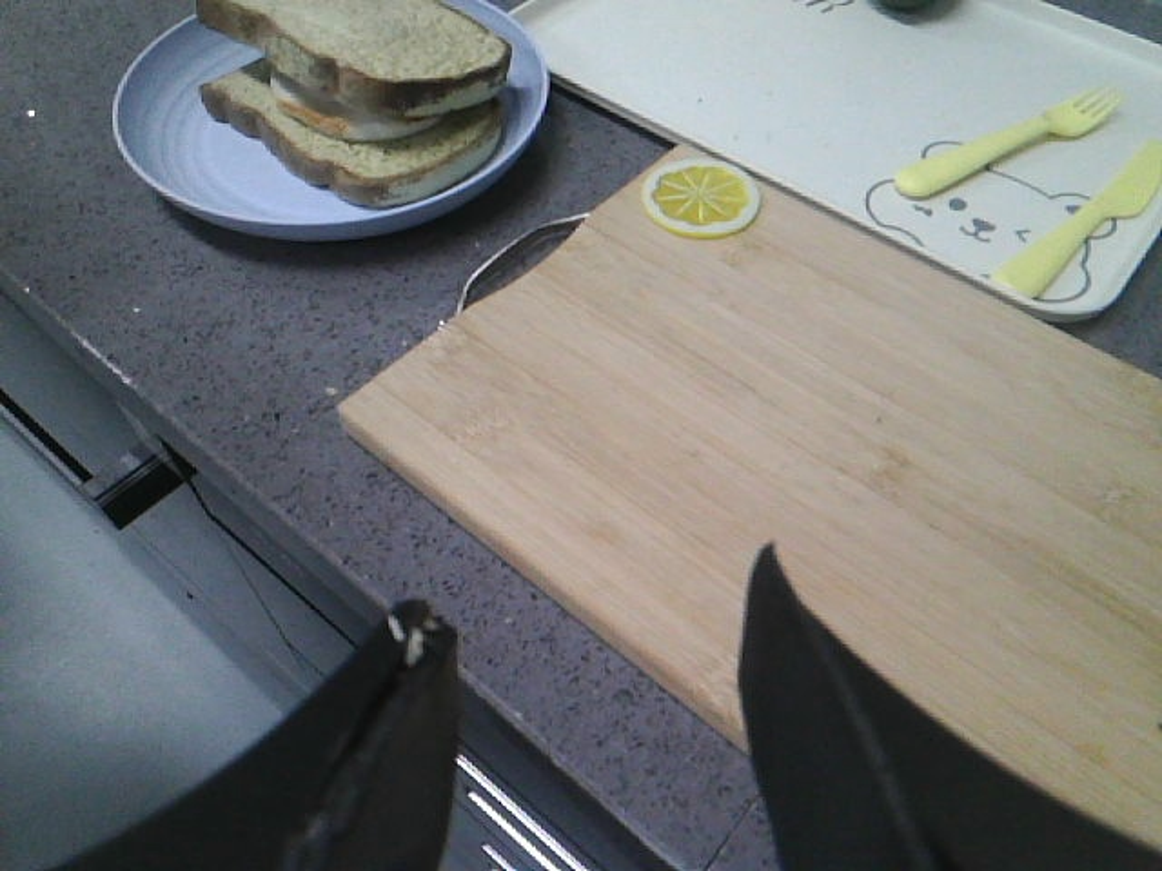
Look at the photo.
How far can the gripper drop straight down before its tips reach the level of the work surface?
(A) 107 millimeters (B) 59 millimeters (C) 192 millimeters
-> C
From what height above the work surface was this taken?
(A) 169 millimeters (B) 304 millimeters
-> B
